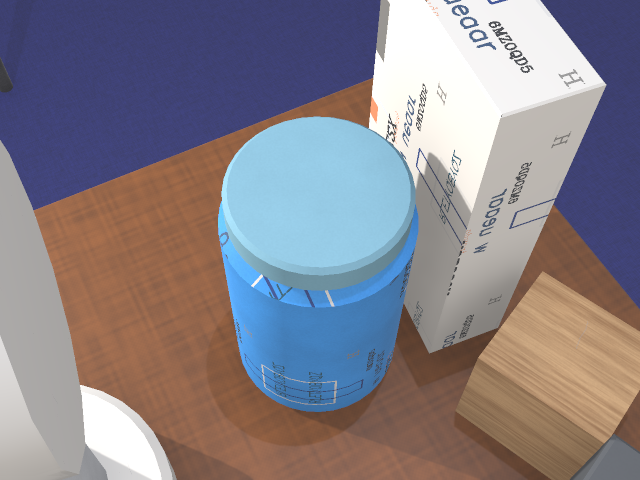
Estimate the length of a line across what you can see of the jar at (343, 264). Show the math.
Actual size ≈ 7.0 cm
Endpoints: (224, 264), (411, 264)
Size in the image = 411 - 224 = 187 px
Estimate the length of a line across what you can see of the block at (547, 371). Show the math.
Actual size ≈ 5.9 cm
Endpoints: (496, 334), (619, 422)
Size in the image = sqrt((619 - 496)^2 + (422 - 334)^2) = 151 px
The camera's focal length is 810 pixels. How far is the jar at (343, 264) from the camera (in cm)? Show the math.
Distance from the camera = focal length * actual size / size in the image = 810 * 7.0 / 187 = 30.3 cm
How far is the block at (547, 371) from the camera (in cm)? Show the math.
Distance from the camera = focal length * actual size / size in the image = 810 * 5.9 / 151 = 31.6 cm
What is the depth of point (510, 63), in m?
0.264
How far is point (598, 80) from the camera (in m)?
0.260
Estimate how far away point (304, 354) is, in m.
0.326
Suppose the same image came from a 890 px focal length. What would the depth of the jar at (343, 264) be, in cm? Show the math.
Distance from the camera = focal length * actual size / size in the image = 890 * 7.0 / 187 = 33.3 cm
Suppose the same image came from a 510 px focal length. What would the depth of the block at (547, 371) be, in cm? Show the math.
Distance from the camera = focal length * actual size / size in the image = 510 * 5.9 / 151 = 19.9 cm
